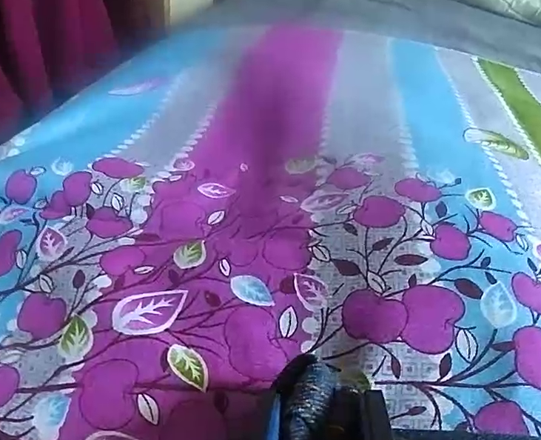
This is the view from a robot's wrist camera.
Which is closer to where the photo was taken from, pixel [448, 98] or pixel [180, 298]? Pixel [180, 298].
distance camera pixel [29, 360] Approximately 5.3 inches.
For this image, is pixel [15, 55] less than 50 inches away from the camera? Reply YES or NO. YES.
distance from camera to pixel [195, 223]? Approximately 7.2 inches.
How far is pixel [195, 223] located from pixel [180, 298]? Approximately 1.6 inches.
From pixel [269, 316], how far is pixel [29, 360]? Approximately 3.3 inches.
Of the two, pixel [310, 217] and pixel [269, 316], which is closest to the camera? Pixel [269, 316].
Judging from the image, how far is pixel [310, 217] from pixel [15, 55]? Approximately 21.8 inches.
